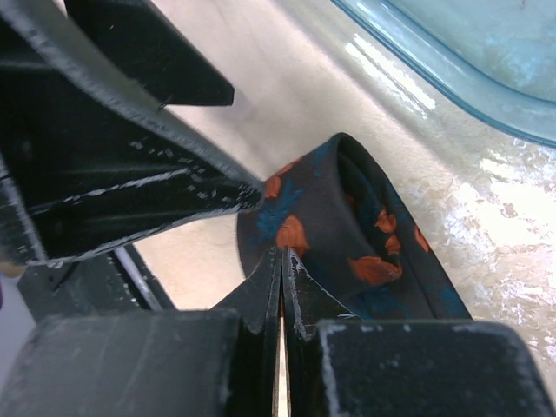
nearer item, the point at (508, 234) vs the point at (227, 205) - the point at (227, 205)
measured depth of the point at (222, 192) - 13.1cm
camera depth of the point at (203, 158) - 11.7cm
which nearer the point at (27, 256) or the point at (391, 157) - the point at (27, 256)
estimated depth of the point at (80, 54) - 8.0cm
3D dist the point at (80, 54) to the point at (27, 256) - 6.4cm
